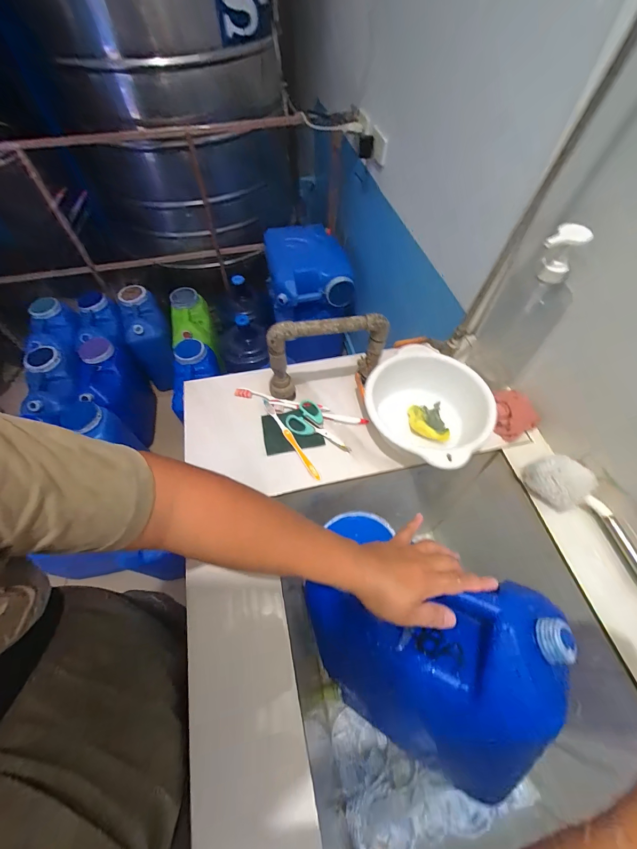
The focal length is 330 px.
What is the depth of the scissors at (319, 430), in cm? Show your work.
Edge pixels: (309, 401), (346, 452)
Physical size across the view ≈ 11.1 cm
Size in the image = √((346 − 309)² + (452 − 401)²) = 63 px
Distance from the camera = focal length × physical size ÷ size in the image = 330 × 11.1 ÷ 63 = 58.1 cm
